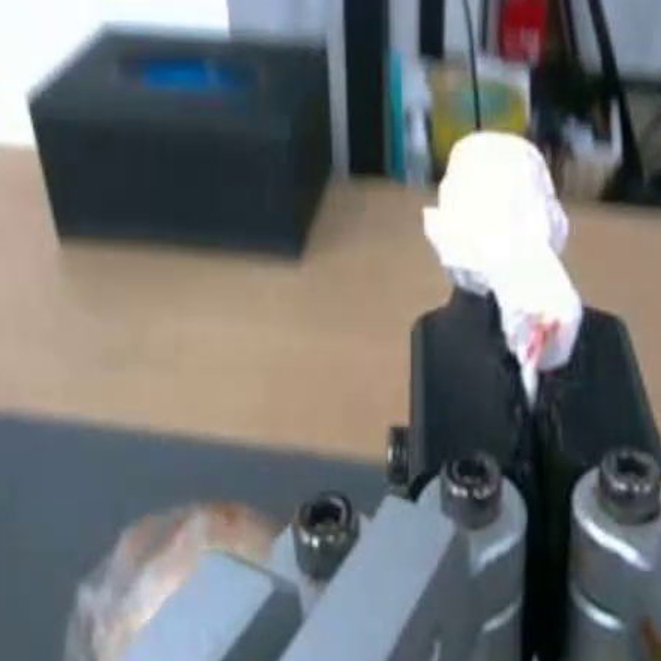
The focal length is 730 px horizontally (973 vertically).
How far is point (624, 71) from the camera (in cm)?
288.4
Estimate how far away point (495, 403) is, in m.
0.111
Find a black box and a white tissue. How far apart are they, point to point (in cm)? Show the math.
Black box: at (176, 135), depth ≈ 54.1 cm
White tissue: at (495, 225), depth ≈ 12.3 cm
Difference across the image ≈ 22.0 cm
Depth difference = 54.1 - 12.3 = 41.8 cm
Distance = √(difference across the image² + depth difference²) = √(22.0² + 41.8²) = 47.2 cm
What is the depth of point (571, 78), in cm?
234.4
